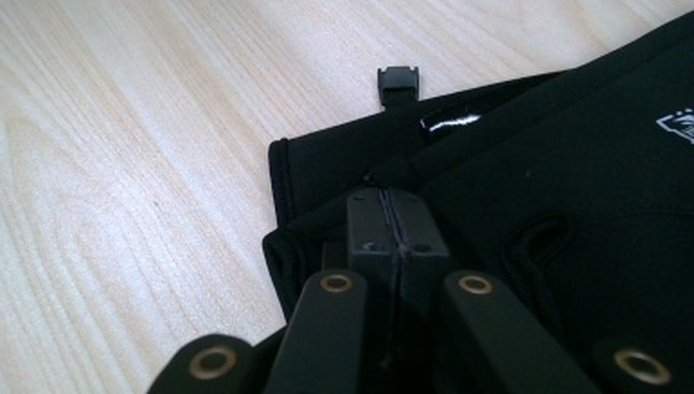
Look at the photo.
* **straight-line distance the surface at (62, 353) to the surface at (628, 126):** 18 centimetres
* **distance camera to the surface at (162, 335):** 12 centimetres
* **the surface at (62, 353) depth estimate:** 12 centimetres
